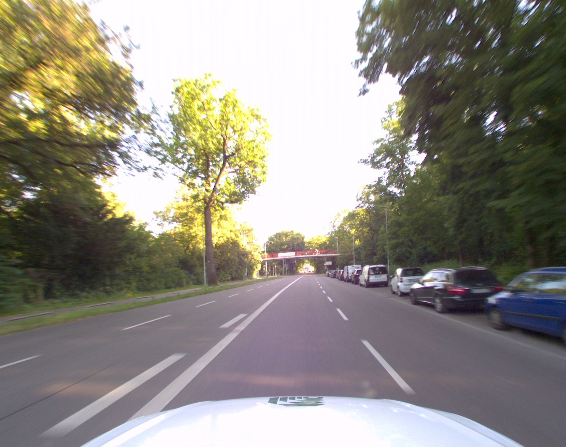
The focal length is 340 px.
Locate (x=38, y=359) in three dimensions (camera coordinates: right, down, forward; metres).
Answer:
(-4.44, 2.45, 5.94)

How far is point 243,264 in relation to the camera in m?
58.8

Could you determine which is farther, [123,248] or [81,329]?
[123,248]

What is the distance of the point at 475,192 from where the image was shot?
14049 millimetres

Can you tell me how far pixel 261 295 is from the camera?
20.5 meters

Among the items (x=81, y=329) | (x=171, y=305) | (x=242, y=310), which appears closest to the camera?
(x=81, y=329)

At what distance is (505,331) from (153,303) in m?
15.6

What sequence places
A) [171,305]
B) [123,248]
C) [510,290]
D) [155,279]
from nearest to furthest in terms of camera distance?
[510,290], [171,305], [123,248], [155,279]

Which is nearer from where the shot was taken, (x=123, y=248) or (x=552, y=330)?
(x=552, y=330)

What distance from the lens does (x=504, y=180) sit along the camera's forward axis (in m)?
11.4

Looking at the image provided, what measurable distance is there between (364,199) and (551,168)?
4258 centimetres

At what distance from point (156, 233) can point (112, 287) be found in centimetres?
1939

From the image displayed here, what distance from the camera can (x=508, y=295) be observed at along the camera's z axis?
7509mm

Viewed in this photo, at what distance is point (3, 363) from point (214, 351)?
365cm

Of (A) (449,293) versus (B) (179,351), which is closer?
(B) (179,351)

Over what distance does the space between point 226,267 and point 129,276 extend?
83.9 feet

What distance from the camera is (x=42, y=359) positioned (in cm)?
597

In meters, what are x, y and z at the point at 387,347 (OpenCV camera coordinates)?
(2.00, 2.36, 6.16)

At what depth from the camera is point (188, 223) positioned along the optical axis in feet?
159

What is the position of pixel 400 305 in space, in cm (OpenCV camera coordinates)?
(482, 337, 1340)

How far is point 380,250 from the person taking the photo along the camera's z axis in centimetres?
4600

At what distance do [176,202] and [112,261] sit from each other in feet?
111

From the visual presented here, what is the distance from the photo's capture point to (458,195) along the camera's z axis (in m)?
14.4
